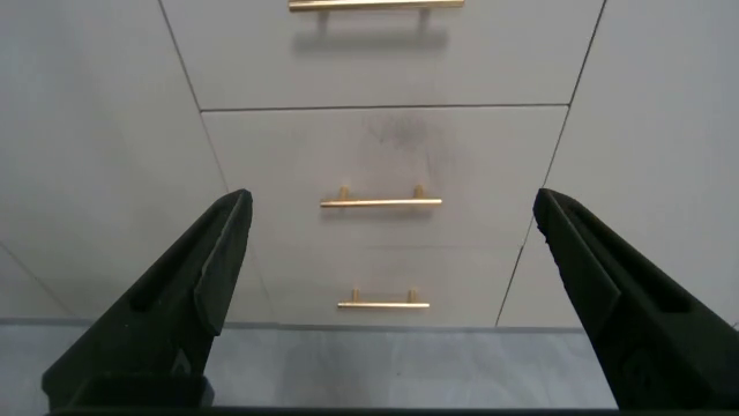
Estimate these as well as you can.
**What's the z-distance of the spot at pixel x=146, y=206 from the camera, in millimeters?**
It's about 521 millimeters away.

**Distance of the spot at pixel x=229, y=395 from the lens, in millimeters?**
I'd say 736 millimeters.

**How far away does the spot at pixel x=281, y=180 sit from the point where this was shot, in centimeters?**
Close to 47.2 centimeters.

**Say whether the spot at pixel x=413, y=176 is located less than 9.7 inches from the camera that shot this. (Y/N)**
N

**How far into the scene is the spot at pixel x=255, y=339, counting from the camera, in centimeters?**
Looks like 82.6 centimeters.

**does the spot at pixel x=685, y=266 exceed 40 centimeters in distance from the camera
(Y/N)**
Y

